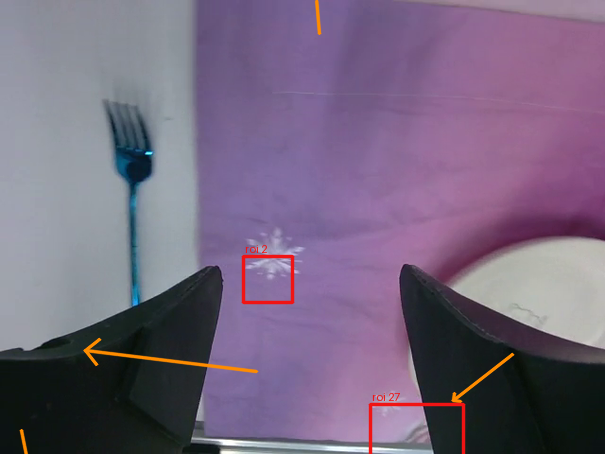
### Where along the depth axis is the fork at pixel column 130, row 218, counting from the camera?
About 250 mm.

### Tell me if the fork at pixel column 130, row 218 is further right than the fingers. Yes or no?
No.

